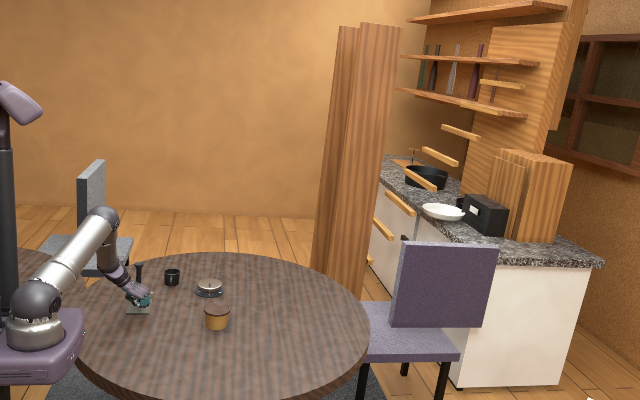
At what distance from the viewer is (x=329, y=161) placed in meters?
3.591

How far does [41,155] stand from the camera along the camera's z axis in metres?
5.044

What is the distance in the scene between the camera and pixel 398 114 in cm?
567.6

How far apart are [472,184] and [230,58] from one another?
2820 mm

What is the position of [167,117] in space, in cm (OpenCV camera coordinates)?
(-159.9, -86.5, 518.1)

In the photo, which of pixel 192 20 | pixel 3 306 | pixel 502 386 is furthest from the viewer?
pixel 192 20

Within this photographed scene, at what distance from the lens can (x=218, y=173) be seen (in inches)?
214.93

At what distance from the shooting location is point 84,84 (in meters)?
4.932

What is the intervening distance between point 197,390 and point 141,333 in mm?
403

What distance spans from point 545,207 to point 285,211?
3.292 meters

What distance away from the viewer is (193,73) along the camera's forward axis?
5.106 meters

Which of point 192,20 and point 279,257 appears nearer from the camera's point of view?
point 279,257

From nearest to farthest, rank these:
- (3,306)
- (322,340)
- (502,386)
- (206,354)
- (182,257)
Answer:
(3,306)
(206,354)
(322,340)
(182,257)
(502,386)

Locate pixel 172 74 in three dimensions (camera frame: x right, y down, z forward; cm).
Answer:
(-151.3, -128.8, 506.8)

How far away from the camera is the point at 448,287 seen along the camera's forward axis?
2651 mm

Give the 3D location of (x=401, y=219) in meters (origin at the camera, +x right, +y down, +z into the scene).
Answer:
(0.647, 0.155, 3.920)

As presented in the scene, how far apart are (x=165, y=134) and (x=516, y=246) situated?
3.756 metres

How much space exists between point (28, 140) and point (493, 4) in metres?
4.540

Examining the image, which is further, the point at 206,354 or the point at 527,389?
the point at 527,389

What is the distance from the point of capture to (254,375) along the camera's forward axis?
5.599ft

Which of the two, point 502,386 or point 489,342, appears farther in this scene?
point 502,386

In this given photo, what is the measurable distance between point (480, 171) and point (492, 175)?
56.5 cm

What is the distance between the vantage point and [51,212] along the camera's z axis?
502.5cm
